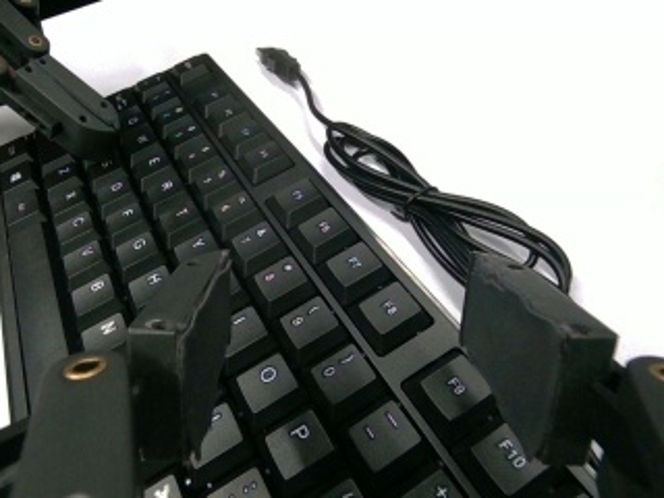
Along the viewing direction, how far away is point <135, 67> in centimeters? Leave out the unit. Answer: 28.3
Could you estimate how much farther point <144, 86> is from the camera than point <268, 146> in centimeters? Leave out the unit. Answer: 4.7
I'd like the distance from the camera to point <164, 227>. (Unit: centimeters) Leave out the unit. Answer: 16.5
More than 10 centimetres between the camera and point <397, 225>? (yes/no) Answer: Yes.
